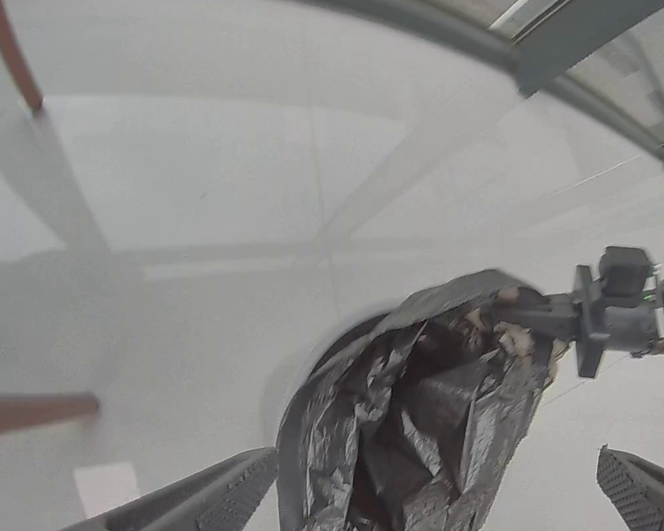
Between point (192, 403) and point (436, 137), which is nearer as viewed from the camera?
point (192, 403)

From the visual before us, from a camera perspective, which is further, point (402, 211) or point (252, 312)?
point (402, 211)

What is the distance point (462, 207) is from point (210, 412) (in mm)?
567

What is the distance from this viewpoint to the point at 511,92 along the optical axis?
85.0 centimetres

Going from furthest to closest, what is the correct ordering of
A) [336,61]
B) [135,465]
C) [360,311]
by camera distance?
[336,61] → [360,311] → [135,465]

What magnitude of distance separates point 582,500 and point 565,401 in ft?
0.885

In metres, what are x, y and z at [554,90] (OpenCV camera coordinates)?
(0.716, -0.620, 0.935)

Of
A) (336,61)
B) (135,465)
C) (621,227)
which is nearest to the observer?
(135,465)

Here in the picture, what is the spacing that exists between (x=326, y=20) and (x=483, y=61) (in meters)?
0.478

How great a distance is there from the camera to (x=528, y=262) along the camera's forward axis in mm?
683

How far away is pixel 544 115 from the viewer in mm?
892

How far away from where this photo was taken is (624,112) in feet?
3.733

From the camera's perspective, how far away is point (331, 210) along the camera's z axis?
1.807 ft

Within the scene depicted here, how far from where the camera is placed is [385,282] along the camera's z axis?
549 mm

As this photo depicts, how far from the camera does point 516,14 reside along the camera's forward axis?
76.5cm

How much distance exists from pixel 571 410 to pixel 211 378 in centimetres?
73.7

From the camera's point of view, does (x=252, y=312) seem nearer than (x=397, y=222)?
Yes

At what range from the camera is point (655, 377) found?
80.3 cm

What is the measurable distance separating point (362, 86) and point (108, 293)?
0.557m

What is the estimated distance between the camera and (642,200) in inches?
42.44

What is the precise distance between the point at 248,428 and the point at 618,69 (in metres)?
1.586

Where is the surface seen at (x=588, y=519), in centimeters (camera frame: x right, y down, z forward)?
(59.1, 63.3, 54.7)

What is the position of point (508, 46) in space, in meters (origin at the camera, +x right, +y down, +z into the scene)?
(0.484, -0.670, 0.835)
